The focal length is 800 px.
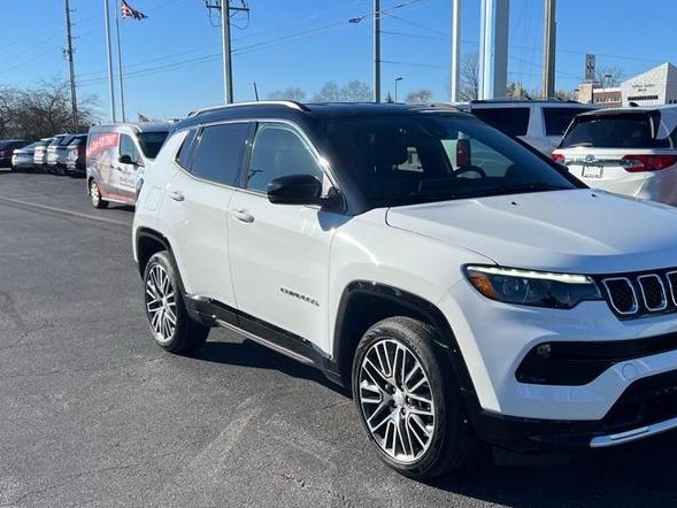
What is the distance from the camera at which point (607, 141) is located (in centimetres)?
1016

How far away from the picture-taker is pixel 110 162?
1752 cm

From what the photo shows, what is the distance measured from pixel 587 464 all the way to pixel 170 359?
10.9 ft

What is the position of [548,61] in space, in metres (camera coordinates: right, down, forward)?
(7.65, -6.99, 28.88)

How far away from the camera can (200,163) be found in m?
5.71

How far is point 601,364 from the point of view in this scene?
10.3ft

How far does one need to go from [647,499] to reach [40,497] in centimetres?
283

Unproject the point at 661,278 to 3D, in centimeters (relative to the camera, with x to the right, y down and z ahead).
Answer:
(137, 10, 330)

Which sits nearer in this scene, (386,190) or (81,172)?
(386,190)

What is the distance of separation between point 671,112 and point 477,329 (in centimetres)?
799

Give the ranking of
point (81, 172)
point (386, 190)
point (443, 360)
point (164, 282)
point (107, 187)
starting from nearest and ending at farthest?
1. point (443, 360)
2. point (386, 190)
3. point (164, 282)
4. point (107, 187)
5. point (81, 172)

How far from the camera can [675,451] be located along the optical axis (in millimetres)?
3913

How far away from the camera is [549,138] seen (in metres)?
12.6

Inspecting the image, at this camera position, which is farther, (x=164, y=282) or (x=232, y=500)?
(x=164, y=282)

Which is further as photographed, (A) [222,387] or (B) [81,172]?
(B) [81,172]

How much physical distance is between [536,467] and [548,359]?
0.93 metres

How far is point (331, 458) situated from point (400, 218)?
129 cm

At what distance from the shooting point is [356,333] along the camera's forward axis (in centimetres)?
415

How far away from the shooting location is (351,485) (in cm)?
379

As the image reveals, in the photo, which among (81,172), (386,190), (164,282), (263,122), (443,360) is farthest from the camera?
(81,172)

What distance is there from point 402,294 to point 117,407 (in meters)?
2.29

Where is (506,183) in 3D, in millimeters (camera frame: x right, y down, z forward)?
(966, -407, 4556)

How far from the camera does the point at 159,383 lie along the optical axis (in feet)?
17.9
